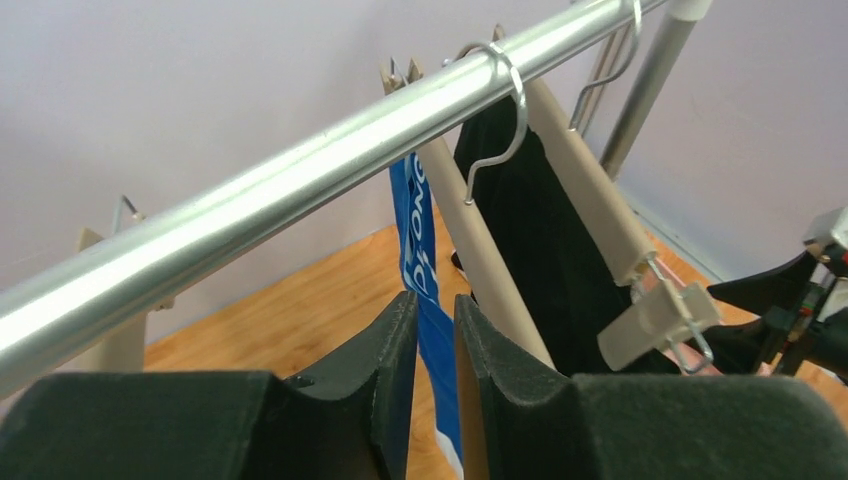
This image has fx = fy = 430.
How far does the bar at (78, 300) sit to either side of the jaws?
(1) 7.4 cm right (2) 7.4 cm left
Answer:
2
